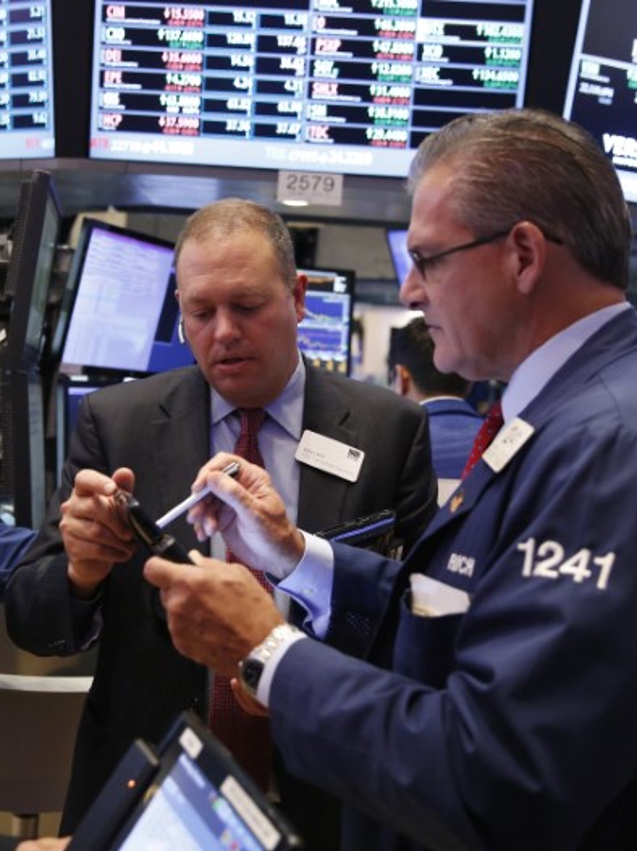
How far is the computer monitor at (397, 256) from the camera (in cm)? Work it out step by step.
Edge pixels: (396, 229), (402, 284)
Physical size ~ 25.3 cm
Apparent size = sqrt((402 - 396)**2 + (284 - 229)**2) = 55 px
Focal length ~ 950 px
Distance = focal length * physical size / apparent size = 950 * 25.3 / 55 = 437.0 cm
